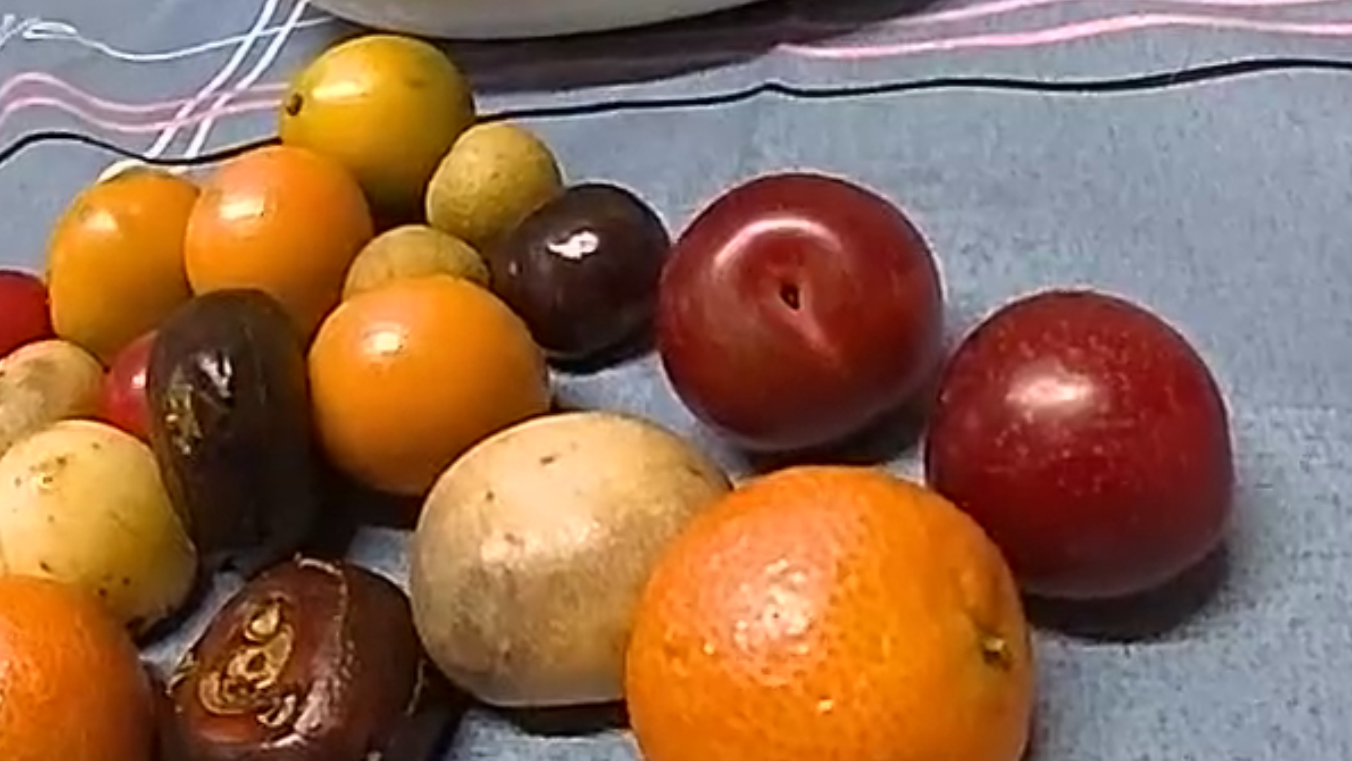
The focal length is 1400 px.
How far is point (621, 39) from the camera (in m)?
0.317
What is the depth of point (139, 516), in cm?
20.2
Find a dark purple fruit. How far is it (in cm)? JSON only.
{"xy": [310, 709], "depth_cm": 17.0}
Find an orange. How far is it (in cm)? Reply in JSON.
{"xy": [828, 680], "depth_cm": 13.5}
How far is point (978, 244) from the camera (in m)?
0.235
